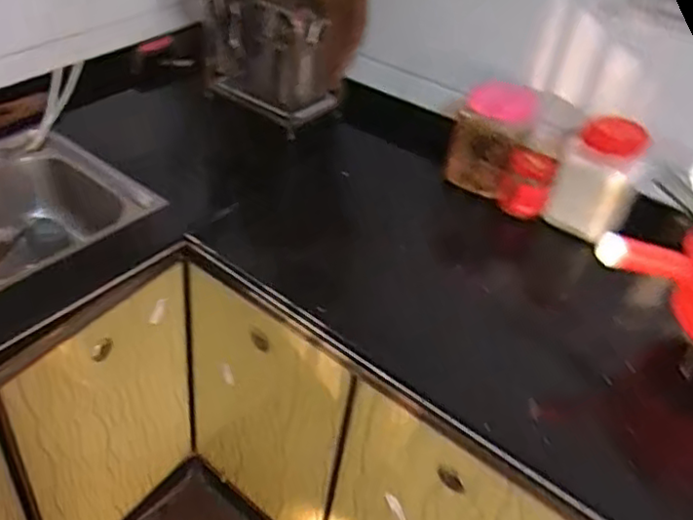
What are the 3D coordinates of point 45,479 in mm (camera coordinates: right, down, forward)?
(-502, 368, 1039)

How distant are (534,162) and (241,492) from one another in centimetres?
90.4

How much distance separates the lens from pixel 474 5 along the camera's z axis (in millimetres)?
1507

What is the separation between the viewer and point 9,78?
1.299 metres

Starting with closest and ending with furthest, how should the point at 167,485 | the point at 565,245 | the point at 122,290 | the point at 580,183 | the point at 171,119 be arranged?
the point at 122,290 < the point at 580,183 < the point at 565,245 < the point at 171,119 < the point at 167,485

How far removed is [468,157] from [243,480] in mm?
825

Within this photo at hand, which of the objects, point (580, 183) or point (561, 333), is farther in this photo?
point (561, 333)

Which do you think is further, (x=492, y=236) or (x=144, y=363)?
(x=492, y=236)

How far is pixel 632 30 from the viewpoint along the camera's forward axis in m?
1.055

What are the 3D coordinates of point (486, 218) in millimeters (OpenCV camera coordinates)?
(261, -80, 1294)

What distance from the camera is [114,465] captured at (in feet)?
3.917

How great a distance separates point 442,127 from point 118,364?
772 mm

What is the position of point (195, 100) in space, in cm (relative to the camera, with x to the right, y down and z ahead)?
(-33.2, -35.2, 140.2)

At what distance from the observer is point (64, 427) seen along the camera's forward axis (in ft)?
3.415

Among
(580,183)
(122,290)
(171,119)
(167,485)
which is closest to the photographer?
(122,290)

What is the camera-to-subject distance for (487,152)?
1.178 m

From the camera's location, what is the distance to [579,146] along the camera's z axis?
1.123 meters

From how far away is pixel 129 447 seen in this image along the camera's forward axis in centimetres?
121.5

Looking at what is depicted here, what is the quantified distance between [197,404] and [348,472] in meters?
0.415

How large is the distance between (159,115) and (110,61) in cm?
22.7

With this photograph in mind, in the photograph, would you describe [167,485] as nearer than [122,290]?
No

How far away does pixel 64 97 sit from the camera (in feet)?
4.438

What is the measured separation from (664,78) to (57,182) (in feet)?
3.474
